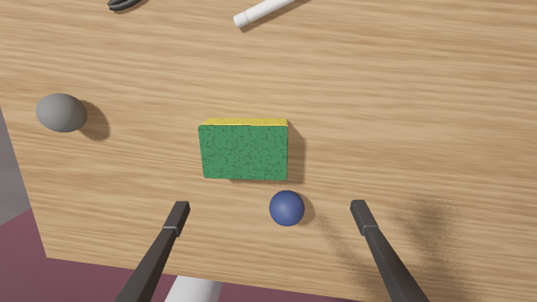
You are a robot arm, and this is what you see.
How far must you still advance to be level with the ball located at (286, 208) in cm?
10.3 cm
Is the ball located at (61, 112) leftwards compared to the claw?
yes
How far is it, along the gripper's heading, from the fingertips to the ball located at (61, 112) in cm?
13.5 cm
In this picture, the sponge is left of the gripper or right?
left
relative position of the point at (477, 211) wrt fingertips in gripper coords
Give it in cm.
25.7 cm to the right, then 12.0 cm down, then 12.3 cm forward
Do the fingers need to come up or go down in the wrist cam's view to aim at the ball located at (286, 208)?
down
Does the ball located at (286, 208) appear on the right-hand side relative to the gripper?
yes
